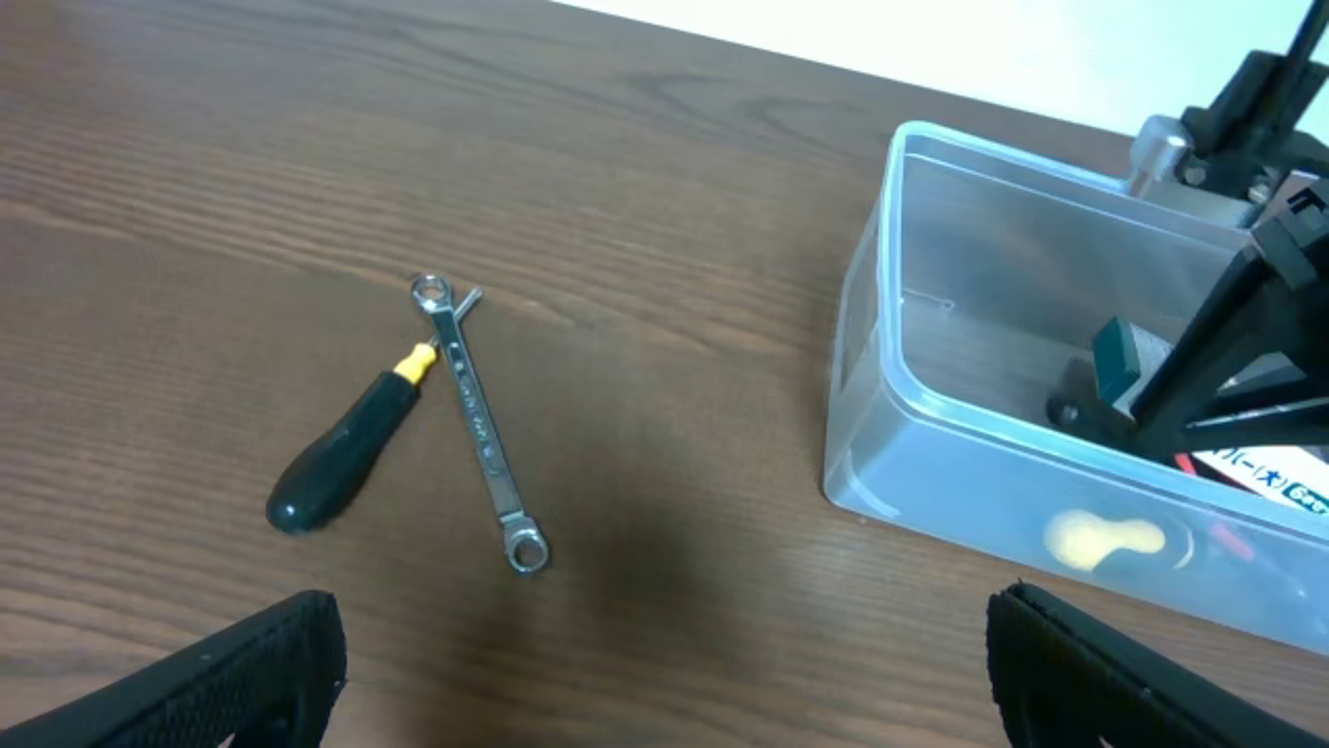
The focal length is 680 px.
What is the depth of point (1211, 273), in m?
0.361
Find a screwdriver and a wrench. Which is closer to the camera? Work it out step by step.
Screwdriver: pixel (320, 481), depth ≈ 25.8 cm
Wrench: pixel (430, 289), depth ≈ 34.6 cm
Depths: 25.8 < 34.6
Closer: screwdriver
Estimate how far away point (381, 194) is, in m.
0.384
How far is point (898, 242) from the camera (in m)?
0.273
